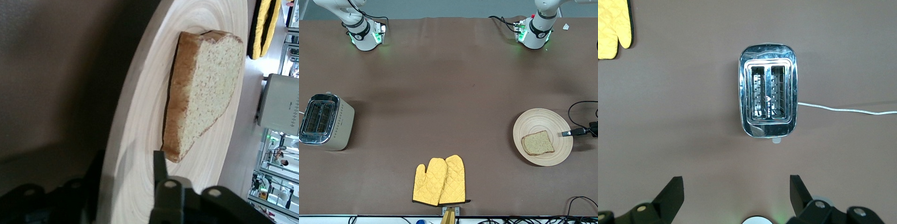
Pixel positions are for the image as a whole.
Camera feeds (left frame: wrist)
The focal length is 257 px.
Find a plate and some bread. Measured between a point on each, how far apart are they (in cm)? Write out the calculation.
Plate: pixel (204, 16), depth ≈ 23.1 cm
Bread: pixel (201, 91), depth ≈ 24.2 cm
Offset in the image plane ≈ 6.8 cm
Depth offset = 24.2 - 23.1 = 1.1 cm
Straight-line distance = sqrt(offset in the image plane^2 + depth offset^2) = sqrt(6.8^2 + 1.1^2) = 6.9 cm
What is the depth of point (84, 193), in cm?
11.3
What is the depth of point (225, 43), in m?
0.257
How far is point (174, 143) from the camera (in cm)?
23.2
